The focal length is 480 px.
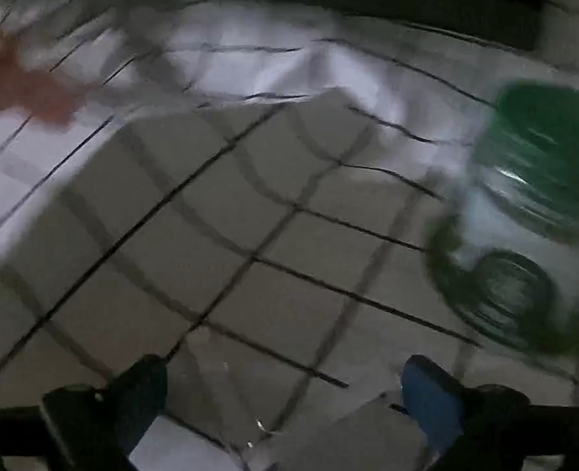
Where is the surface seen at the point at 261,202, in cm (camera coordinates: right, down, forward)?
(-1.3, -1.6, 23.3)

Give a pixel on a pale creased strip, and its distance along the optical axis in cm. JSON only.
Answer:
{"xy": [349, 404], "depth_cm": 15.9}

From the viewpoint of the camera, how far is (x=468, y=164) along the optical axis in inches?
6.20

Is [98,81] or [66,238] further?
[98,81]

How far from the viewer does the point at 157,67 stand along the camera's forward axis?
0.32 meters

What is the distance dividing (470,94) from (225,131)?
142mm

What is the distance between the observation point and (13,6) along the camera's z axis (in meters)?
0.35

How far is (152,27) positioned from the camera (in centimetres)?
35.1

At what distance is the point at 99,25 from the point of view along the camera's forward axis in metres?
0.35

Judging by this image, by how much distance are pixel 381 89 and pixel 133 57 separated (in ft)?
0.59

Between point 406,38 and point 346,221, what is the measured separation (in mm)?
129

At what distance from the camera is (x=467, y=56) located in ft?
0.86

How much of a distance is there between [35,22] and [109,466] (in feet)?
1.38

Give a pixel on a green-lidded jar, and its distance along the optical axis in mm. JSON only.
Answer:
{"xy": [544, 213], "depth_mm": 135}

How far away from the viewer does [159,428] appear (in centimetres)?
14.6

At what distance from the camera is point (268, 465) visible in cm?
14.0

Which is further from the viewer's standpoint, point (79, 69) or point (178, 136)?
point (79, 69)

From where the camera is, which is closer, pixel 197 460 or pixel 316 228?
pixel 197 460

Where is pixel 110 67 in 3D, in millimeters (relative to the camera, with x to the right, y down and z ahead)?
(-125, -119, 310)
